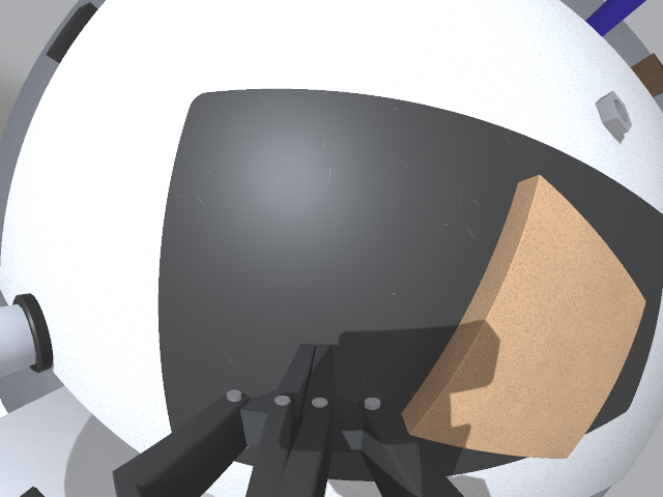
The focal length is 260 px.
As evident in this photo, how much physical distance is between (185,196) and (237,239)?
0.044 meters

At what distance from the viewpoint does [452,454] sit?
0.131 metres

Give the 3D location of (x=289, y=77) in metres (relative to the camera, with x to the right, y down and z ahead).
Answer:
(-0.026, -0.106, 0.134)

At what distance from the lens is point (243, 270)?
13.5 cm

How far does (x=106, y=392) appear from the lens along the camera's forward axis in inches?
5.50

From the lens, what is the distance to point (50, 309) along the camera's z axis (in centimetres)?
14.2

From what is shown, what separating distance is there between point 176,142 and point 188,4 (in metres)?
0.163

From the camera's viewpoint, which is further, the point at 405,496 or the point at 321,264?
the point at 321,264

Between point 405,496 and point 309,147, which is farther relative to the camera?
point 309,147

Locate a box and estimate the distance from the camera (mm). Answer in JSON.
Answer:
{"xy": [534, 338], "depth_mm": 107}

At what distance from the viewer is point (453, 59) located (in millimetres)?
131

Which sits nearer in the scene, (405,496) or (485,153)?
(405,496)

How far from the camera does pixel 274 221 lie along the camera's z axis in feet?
0.441

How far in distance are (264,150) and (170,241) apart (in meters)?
0.079

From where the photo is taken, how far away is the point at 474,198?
13.1 cm

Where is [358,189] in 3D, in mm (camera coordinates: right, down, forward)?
(14, -31, 133)

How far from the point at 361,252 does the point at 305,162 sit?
2.23 inches

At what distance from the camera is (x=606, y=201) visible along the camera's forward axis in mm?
127
